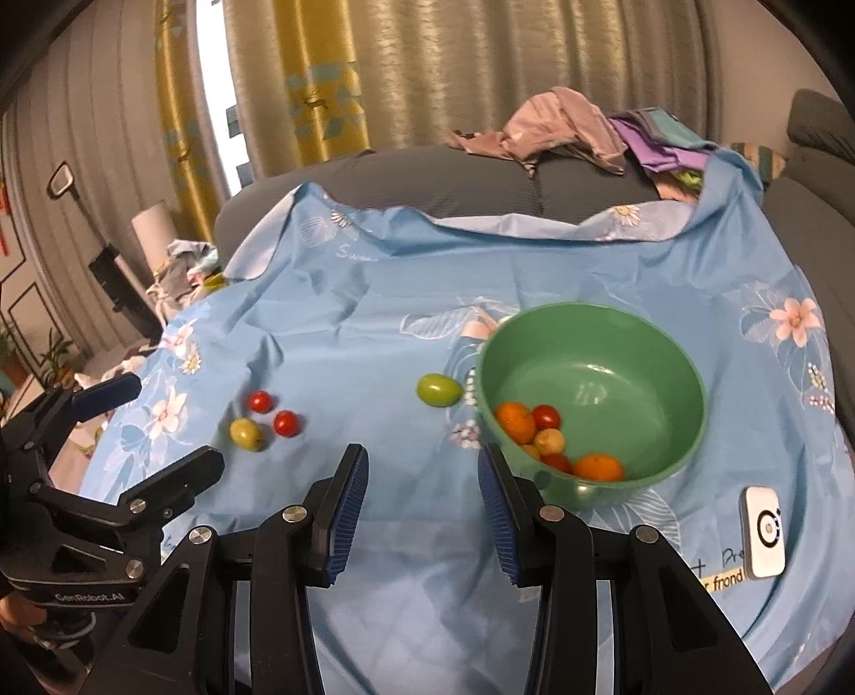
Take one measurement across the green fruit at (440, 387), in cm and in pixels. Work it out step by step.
Physical size ≈ 3.3 cm
Opposite edges: (434, 406), (445, 375)
Size in pixels = sqrt((445 - 434)^2 + (406 - 375)^2) = 33 px
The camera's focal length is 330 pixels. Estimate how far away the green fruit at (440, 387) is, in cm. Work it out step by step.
Distance from the camera = focal length * physical size / size in pixels = 330 * 3.3 / 33 = 33.0 cm
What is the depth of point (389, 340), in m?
0.408
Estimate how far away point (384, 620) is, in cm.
18.4
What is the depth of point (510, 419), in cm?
26.8
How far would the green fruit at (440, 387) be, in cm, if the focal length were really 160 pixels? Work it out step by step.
Distance from the camera = focal length * physical size / size in pixels = 160 * 3.3 / 33 = 16.0 cm
